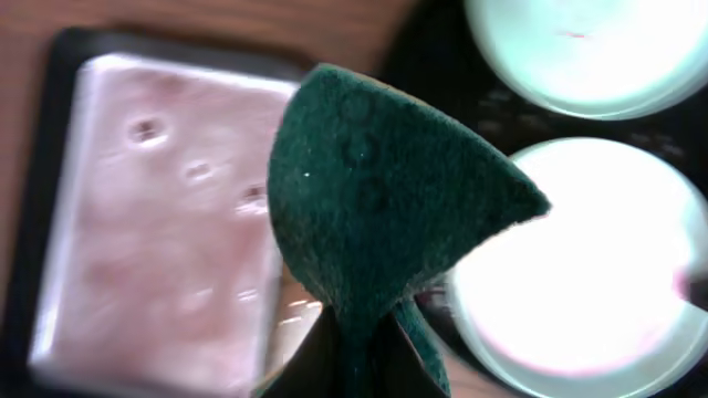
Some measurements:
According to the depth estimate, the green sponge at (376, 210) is 82 mm from the camera.
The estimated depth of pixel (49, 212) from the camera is 273 mm.
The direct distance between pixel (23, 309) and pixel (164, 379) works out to 118 mm.
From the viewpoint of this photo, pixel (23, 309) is 271 mm away.
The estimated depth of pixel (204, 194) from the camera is 274 mm.
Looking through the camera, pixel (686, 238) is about 259 mm away.
